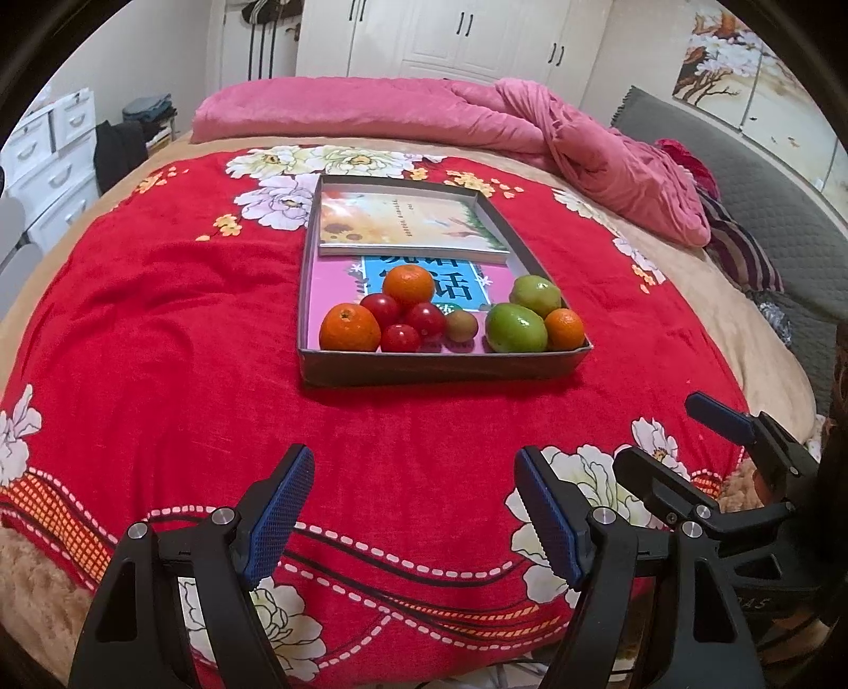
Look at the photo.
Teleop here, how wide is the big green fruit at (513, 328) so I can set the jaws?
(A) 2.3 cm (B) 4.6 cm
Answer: B
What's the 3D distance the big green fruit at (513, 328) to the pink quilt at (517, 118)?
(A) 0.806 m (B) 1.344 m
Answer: A
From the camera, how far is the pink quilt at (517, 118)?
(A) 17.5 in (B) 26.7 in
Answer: B
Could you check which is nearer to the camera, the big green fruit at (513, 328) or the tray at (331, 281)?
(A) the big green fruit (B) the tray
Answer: A
